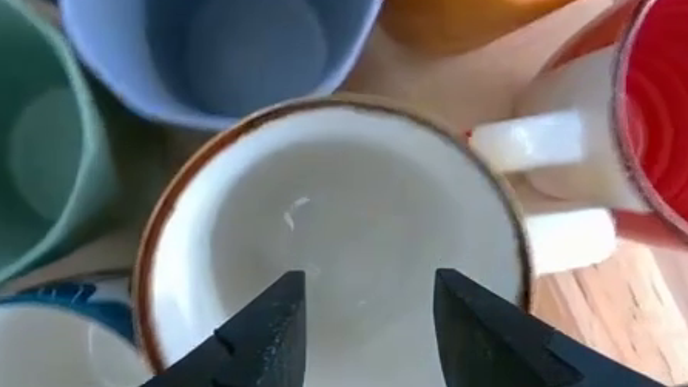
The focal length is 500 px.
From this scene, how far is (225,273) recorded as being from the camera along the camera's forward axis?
0.129 meters

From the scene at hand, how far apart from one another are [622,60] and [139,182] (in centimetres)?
19.5

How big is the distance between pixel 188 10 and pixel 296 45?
0.049 metres

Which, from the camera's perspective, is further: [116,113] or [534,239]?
[116,113]

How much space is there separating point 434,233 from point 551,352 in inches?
2.40

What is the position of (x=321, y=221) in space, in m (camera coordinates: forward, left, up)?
(0.135, 0.006, -0.008)

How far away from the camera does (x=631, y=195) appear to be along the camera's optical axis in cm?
13.7

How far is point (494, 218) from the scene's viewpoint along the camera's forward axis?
0.394 ft

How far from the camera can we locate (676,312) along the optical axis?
29.3 centimetres

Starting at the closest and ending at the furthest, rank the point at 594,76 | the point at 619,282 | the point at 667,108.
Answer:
the point at 594,76 → the point at 667,108 → the point at 619,282

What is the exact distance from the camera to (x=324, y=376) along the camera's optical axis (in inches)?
5.06

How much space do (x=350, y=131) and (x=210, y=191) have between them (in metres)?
0.037

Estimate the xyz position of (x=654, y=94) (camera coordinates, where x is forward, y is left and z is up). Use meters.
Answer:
(0.211, -0.128, 0.041)

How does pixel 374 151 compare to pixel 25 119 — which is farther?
pixel 25 119

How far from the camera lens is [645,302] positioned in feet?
0.957

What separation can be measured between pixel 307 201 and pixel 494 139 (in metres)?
0.062

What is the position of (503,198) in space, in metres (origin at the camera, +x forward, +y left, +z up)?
(0.118, -0.037, -0.001)

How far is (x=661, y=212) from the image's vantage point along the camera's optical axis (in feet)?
0.440

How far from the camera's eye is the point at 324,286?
0.448 ft

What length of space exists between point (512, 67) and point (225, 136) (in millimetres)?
167

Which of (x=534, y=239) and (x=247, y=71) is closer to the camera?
(x=534, y=239)

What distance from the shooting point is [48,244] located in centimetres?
13.3

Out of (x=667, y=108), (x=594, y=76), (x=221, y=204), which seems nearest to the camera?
(x=221, y=204)
